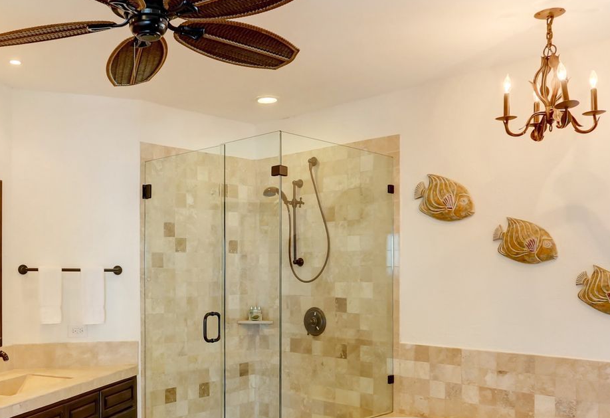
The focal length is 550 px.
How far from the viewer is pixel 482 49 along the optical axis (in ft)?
10.3

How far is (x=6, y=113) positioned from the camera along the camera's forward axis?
3246 millimetres

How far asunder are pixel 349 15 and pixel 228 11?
1035 millimetres

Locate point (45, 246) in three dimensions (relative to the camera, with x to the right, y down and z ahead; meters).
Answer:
(-1.63, 0.23, 3.27)

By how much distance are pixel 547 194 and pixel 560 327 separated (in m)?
0.69

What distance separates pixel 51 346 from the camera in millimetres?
3192

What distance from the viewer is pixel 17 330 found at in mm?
3097

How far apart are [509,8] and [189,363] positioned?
2616 mm

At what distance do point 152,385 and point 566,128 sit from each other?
9.13 ft

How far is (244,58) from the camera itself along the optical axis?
6.65 ft

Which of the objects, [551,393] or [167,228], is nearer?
[551,393]

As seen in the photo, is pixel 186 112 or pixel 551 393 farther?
pixel 186 112

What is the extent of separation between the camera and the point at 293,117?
4.26m

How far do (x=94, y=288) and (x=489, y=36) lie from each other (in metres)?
2.57

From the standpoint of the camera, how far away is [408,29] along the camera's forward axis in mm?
2836

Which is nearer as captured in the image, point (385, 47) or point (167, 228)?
point (385, 47)

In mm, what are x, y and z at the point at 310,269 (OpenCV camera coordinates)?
(14, 379, 3400)

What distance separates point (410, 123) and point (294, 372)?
1.69 metres

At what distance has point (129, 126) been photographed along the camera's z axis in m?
3.64

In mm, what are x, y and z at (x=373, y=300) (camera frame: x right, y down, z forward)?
(406, 589, 3544)

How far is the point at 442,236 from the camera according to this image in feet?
11.4
